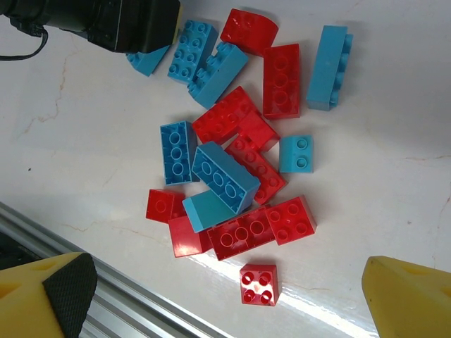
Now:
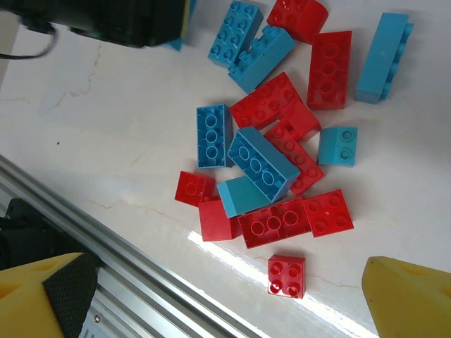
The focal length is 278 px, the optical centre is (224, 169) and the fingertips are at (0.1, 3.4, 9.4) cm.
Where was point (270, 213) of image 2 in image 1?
[237, 223]
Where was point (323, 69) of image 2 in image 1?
[275, 81]
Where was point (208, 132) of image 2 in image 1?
[173, 149]
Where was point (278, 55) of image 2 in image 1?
[233, 70]
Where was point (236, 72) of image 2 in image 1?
[194, 90]
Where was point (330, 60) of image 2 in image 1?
[281, 73]
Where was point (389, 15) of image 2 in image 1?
[329, 27]
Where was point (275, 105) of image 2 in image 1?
[234, 119]
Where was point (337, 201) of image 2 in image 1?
[296, 208]
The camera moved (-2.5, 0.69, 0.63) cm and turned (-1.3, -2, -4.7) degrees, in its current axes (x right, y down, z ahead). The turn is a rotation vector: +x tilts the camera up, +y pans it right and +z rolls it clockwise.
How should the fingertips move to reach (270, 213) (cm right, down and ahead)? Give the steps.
Match in image 1: (237, 223)
Lens distortion: small
Corrected for the turn = (237, 223) rotated by (1.3, 2, 4.7) degrees = (242, 218)
Parallax in x = 242 - 270 = -28 px
Pixels from centre = 242 - 224 = 18 px
Depth = (focal length * move right - pixels from centre * move ahead) / parallax = (278 * (-2.5) - 18 * 0.63) / (-28) = (-695 - 11.34) / (-28) = -706.34 / (-28) = 25.2 cm
Right of the camera = (x - centre x) * depth / focal length = (270 - 224) * 25.2 / 278 = 4.2 cm
Down from the camera = (y - centre y) * depth / focal length = (213 - 169) * 25.2 / 278 = 4.0 cm
Offset = (right, down, depth) - fingertips = (4.2, 4.0, 25.2) - (0.1, 3.4, 9.4) = (4.1, 0.6, 15.8) cm
Would closing now pinch that exact spot? no
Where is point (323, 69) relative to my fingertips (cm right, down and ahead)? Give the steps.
Match in image 1: (275, 81)
Lens distortion: small
Corrected for the turn = (275, 81) rotated by (1.3, 2, 4.7) degrees = (293, 78)
Parallax in x = 293 - 323 = -30 px
Pixels from centre = 293 - 224 = 69 px
Depth = (focal length * move right - pixels from centre * move ahead) / parallax = (278 * (-2.5) - 69 * 0.63) / (-30) = (-695 - 43.47) / (-30) = -738.47 / (-30) = 24.6 cm
Right of the camera = (x - centre x) * depth / focal length = (323 - 224) * 24.6 / 278 = 8.8 cm
Down from the camera = (y - centre y) * depth / focal length = (69 - 169) * 24.6 / 278 = -8.8 cm
Offset = (right, down, depth) - fingertips = (8.8, -8.8, 24.6) - (0.1, 3.4, 9.4) = (8.7, -12.2, 15.2) cm
Would closing now pinch that exact spot? no
